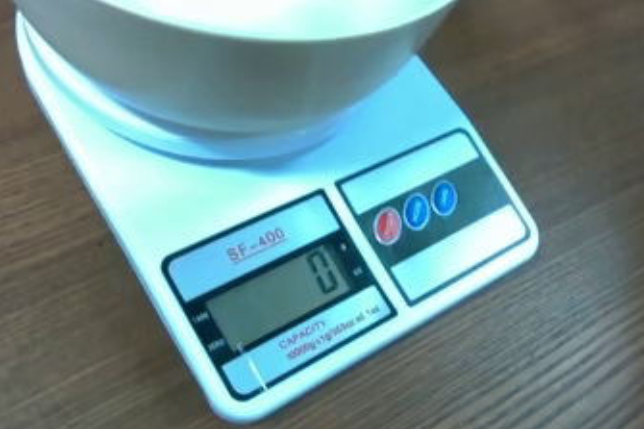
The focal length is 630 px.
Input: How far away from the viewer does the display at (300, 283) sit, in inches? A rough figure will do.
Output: about 9 in
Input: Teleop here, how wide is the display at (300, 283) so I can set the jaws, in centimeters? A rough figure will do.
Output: about 2 cm
